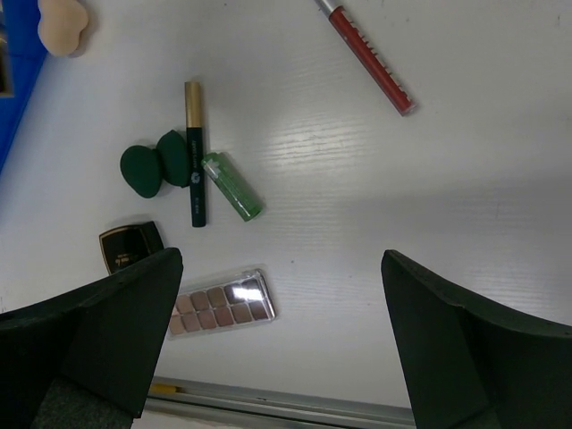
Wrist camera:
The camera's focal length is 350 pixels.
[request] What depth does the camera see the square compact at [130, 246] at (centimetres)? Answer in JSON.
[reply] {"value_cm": 35.1}
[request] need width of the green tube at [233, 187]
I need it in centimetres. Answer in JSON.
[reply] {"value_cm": 2.2}
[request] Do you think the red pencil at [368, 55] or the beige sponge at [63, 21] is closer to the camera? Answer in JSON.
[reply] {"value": "red pencil"}
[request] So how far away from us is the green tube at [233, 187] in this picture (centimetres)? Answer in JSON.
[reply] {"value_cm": 30.4}
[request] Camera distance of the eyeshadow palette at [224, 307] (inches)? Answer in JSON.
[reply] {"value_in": 13.5}
